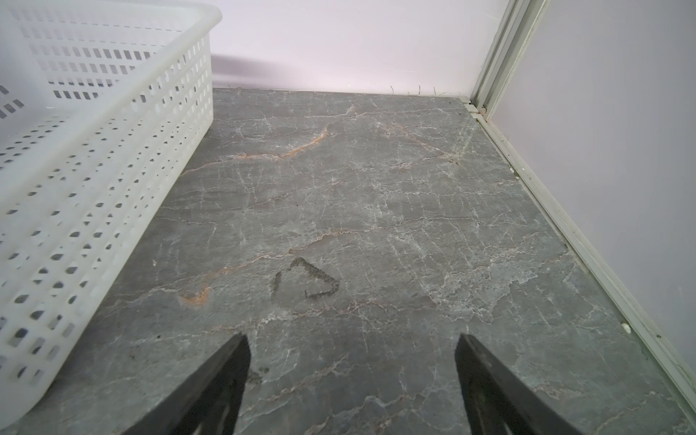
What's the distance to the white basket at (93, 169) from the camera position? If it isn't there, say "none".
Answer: 13.9 centimetres
